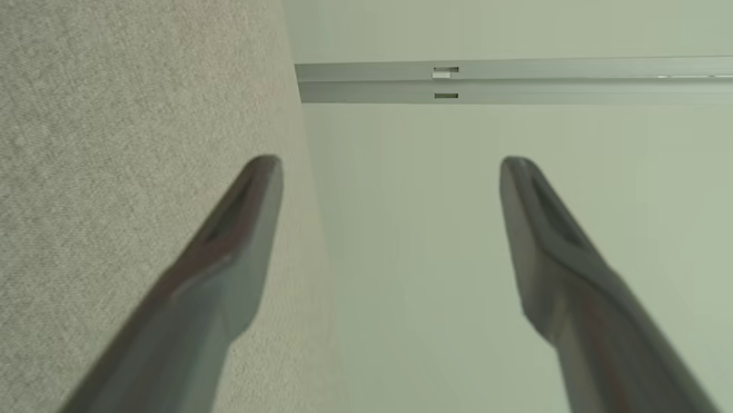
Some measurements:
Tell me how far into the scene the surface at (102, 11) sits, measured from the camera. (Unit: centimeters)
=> 18.3 cm
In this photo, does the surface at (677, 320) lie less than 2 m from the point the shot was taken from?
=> Yes
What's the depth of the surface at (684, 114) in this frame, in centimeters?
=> 70.5 cm
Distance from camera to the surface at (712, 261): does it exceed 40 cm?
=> Yes
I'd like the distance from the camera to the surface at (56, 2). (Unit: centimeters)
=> 16.2 cm
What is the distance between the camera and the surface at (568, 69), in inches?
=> 27.4 in
